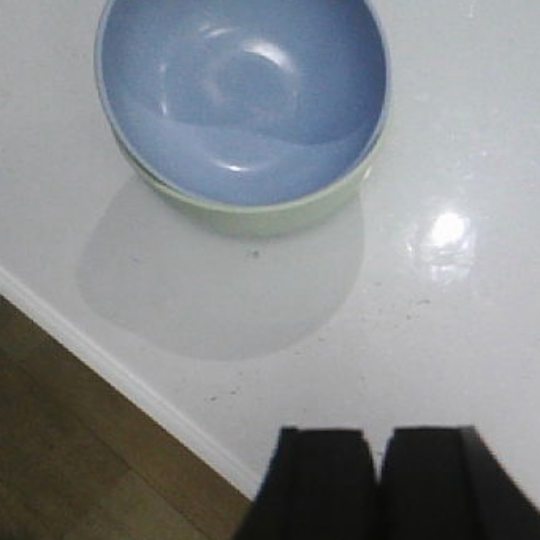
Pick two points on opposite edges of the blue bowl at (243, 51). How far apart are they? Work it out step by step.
True span ≈ 13.5 cm
Edge pixels: (97, 25), (384, 126)
Apparent span = √((384 - 97)² + (126 - 25)²) = 304 px
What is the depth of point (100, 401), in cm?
113.0
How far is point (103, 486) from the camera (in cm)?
107.0
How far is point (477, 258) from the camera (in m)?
0.407
